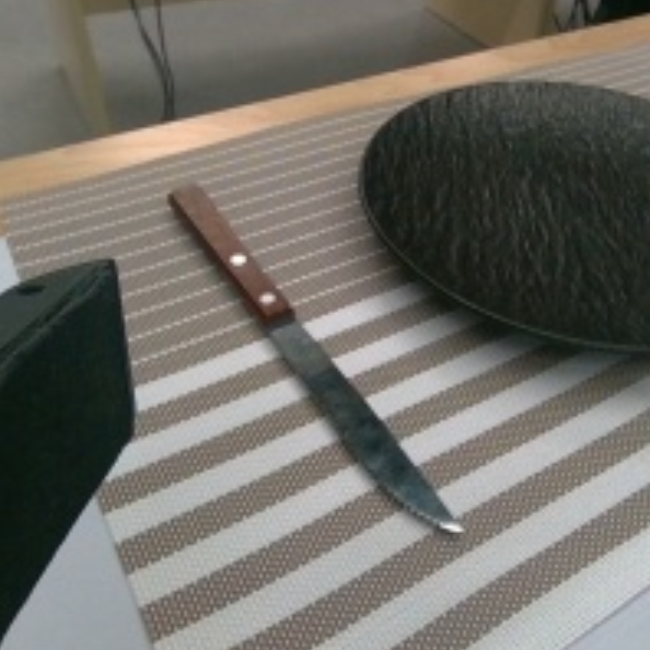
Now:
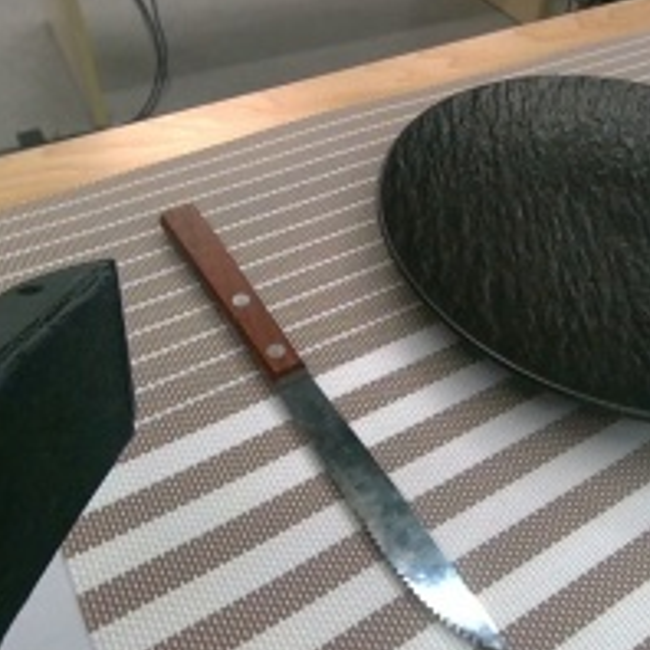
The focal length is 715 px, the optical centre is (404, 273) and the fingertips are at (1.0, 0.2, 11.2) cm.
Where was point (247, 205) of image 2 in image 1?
[245, 189]
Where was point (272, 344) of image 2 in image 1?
[265, 293]
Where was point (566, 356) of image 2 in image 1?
[520, 302]
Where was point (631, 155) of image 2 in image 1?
[589, 148]
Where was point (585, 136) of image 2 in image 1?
[548, 132]
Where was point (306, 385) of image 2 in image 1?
[294, 329]
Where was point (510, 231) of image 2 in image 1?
[477, 208]
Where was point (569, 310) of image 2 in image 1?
[526, 269]
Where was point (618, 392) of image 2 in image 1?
[564, 328]
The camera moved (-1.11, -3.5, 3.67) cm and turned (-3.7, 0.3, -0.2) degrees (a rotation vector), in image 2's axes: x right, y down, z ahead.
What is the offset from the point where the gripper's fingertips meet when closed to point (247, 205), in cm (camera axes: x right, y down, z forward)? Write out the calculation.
Match in image 1: (245, 189)
Lens distortion: small
Corrected for the turn = (245, 189) rotated by (3.7, -0.3, 0.2) degrees = (240, 141)
Disparity in y = 141 - 205 = -64 px
Pixels from centre = 141 - 273 = -132 px
Depth = (focal length · move down - pixels from centre · move ahead) / disparity = (715 · (-3.5) - (-132) · 3.67) / (-64) = (-2502.5 - (-484.44)) / (-64) = -2018.06 / (-64) = 31.5 cm
Right of the camera = (x - centre x) · depth / focal length = (247 - 404) · 31.5 / 715 = -6.9 cm
Down from the camera = (y - centre y) · depth / focal length = (205 - 273) · 31.5 / 715 = -3.0 cm
From the fingertips = (right, down, depth) - fingertips = (-6.9, -3.0, 31.5) - (1.0, 0.2, 11.2) = (-7.9, -3.2, 20.3) cm
Would the fingertips close on that exact spot? no
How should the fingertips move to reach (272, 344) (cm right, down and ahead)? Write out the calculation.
Match in image 1: (265, 293)
Lens distortion: small
Corrected for the turn = (265, 293) rotated by (3.7, -0.3, 0.2) degrees = (261, 246)
Disparity in y = 246 - 344 = -98 px
Pixels from centre = 246 - 273 = -27 px
Depth = (focal length · move down - pixels from centre · move ahead) / disparity = (715 · (-3.5) - (-27) · 3.67) / (-98) = (-2502.5 - (-99.09)) / (-98) = -2403.41 / (-98) = 24.5 cm
Right of the camera = (x - centre x) · depth / focal length = (272 - 404) · 24.5 / 715 = -4.5 cm
Down from the camera = (y - centre y) · depth / focal length = (344 - 273) · 24.5 / 715 = 2.4 cm
From the fingertips = (right, down, depth) - fingertips = (-4.5, 2.4, 24.5) - (1.0, 0.2, 11.2) = (-5.5, 2.2, 13.3) cm
Would the fingertips close on that exact spot? no
